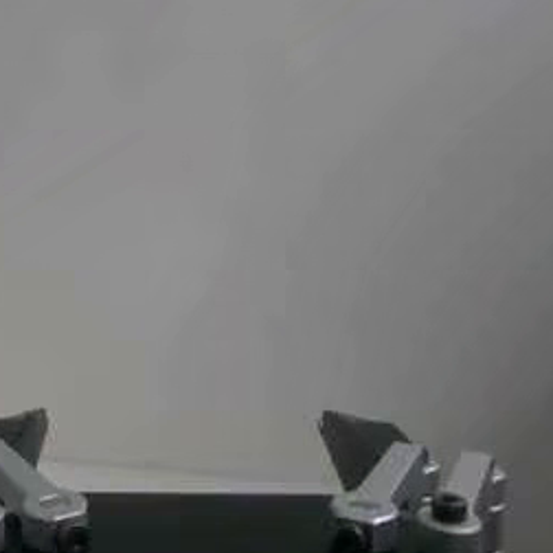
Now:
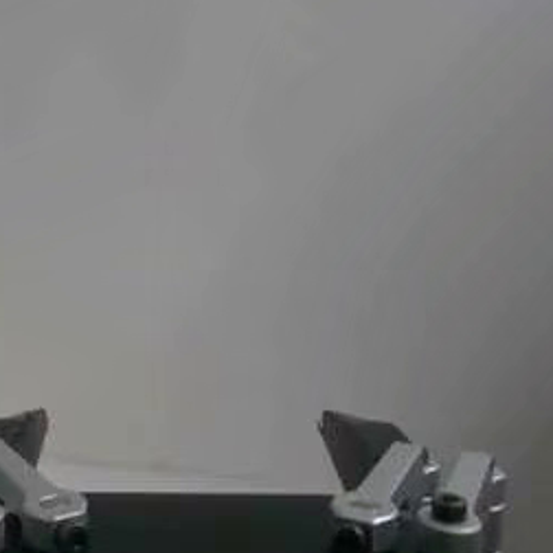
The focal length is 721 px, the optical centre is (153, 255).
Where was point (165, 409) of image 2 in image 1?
[160, 407]
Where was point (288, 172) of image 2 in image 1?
[280, 170]
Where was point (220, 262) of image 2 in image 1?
[213, 260]
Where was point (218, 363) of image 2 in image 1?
[212, 361]
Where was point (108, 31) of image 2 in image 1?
[99, 32]
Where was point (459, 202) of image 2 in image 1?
[450, 199]
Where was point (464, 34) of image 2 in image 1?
[452, 31]
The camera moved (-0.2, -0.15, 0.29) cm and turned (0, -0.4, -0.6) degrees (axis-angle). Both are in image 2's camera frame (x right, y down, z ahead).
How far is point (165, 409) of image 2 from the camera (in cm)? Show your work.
Match in image 1: (160, 407)
Lens distortion: small
With the camera's turn undone = (160, 407) rotated by (0, 0.4, 0.6) degrees = (163, 407)
Shift in x = 163 - 165 = -2 px, too small to triangulate
Estimated depth ~ 70.9 cm
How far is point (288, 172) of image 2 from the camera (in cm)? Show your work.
Match in image 1: (280, 170)
Lens distortion: small
With the camera's turn undone = (280, 170) rotated by (0, 0.4, 0.6) degrees = (286, 171)
Shift in x = 286 - 288 = -2 px, too small to triangulate
Estimated depth ~ 70.3 cm
